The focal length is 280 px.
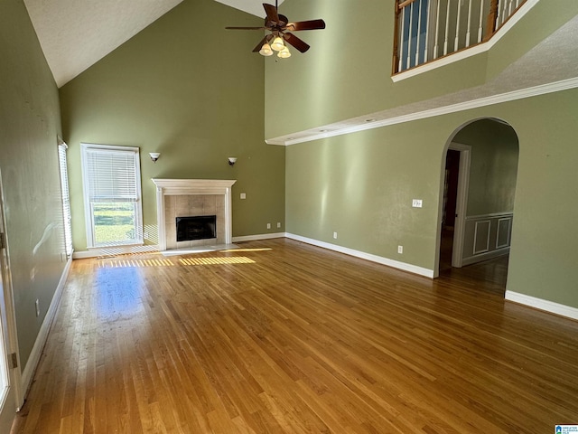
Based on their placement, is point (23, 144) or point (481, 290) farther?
point (481, 290)

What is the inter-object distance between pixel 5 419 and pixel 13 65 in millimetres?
2544

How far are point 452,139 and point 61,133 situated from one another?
22.1ft

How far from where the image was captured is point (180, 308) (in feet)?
11.0

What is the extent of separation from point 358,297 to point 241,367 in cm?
199

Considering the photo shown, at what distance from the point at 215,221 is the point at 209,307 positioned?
3.81 metres

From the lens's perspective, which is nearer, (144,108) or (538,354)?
(538,354)

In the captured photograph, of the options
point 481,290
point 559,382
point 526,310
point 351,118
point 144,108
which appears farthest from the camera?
point 144,108

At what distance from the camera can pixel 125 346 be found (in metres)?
2.56

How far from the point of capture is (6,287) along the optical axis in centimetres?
178

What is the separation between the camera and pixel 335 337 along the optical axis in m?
2.75

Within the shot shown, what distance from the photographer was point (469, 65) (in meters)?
3.30

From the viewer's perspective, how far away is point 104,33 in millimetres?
4453

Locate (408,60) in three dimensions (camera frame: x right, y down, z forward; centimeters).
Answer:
(165, -216, 385)

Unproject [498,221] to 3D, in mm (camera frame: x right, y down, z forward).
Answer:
(4225, 100, 5637)

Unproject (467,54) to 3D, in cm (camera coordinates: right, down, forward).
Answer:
(210, -191, 329)

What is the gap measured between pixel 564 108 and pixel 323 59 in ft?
12.3

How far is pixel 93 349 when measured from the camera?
2.54m

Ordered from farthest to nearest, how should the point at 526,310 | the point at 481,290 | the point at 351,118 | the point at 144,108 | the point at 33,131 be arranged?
the point at 144,108 → the point at 351,118 → the point at 481,290 → the point at 526,310 → the point at 33,131

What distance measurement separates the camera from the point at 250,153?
7332 mm

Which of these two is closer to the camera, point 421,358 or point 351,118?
point 421,358

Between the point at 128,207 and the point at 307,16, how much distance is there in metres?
5.45

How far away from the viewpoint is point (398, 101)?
13.4 feet
